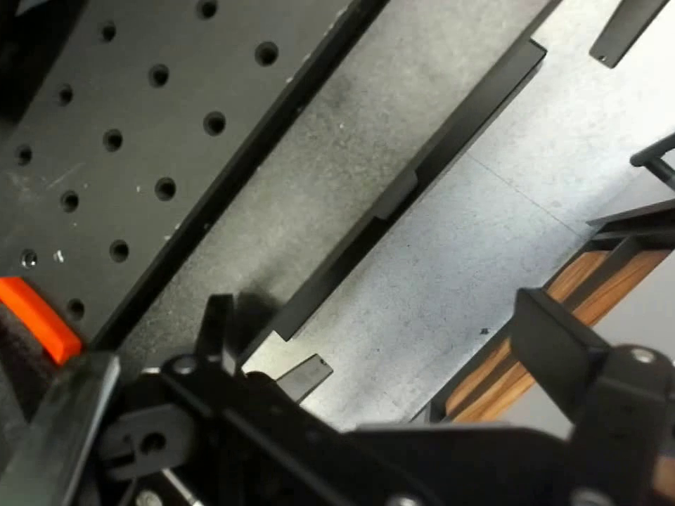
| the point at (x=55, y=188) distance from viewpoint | 175 millimeters |
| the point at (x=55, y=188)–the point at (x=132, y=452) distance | 116 millimeters |
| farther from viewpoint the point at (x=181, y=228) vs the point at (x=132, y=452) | The point at (x=181, y=228) |
